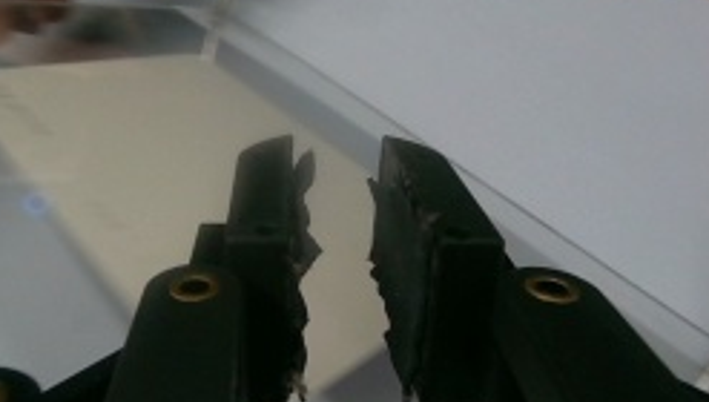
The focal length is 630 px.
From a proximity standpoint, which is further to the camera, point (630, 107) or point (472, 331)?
point (630, 107)

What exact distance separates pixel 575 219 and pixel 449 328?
8.81 inches

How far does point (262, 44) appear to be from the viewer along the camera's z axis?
0.373 m

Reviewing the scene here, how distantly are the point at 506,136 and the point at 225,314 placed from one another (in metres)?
0.270

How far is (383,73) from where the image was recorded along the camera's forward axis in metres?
0.351

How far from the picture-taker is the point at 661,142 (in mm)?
311

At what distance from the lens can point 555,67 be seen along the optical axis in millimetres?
344

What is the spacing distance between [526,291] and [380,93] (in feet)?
0.905

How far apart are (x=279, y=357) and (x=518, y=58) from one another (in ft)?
0.996

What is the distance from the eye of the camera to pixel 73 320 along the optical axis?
0.269m

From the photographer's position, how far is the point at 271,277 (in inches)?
3.02

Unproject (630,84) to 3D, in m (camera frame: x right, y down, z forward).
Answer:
(0.139, -0.060, 0.334)

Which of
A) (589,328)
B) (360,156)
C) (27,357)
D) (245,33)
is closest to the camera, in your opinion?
(589,328)

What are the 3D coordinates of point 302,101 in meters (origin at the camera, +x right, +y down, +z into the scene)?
(-0.029, -0.055, 0.341)

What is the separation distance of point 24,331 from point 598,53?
0.321 metres

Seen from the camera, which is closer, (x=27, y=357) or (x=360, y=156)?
(x=27, y=357)

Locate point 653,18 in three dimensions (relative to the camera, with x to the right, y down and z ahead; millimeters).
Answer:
(163, -101, 361)

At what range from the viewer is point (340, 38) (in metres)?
0.371

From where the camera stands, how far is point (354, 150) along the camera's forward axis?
0.318 m

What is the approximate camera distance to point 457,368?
0.082m

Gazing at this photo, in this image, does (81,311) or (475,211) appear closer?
(475,211)

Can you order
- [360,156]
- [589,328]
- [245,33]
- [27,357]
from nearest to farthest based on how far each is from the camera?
1. [589,328]
2. [27,357]
3. [360,156]
4. [245,33]

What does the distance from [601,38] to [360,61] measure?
0.131 meters
